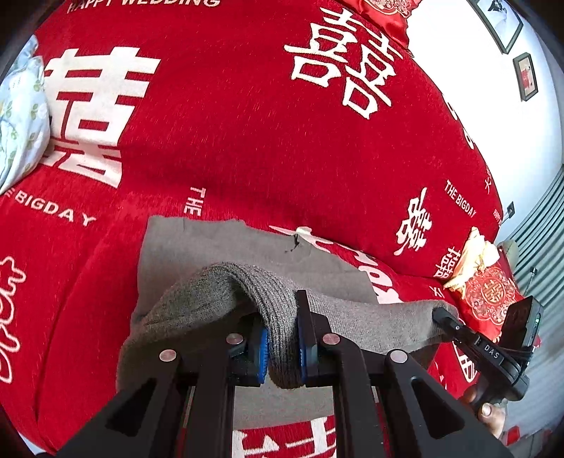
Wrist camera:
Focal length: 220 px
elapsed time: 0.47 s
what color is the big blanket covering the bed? red
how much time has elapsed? 0.47 s
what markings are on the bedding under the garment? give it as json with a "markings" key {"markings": "white chinese characters and english lettering"}
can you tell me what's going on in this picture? grippers are holding up parts of a grey knit garment over a bed with red wedding-themed bedding, with a couple of framed pictures on the wall behind.
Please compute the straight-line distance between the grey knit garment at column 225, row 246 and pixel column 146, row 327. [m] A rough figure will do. 0.24
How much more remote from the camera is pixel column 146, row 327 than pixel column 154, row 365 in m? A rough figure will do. 0.05
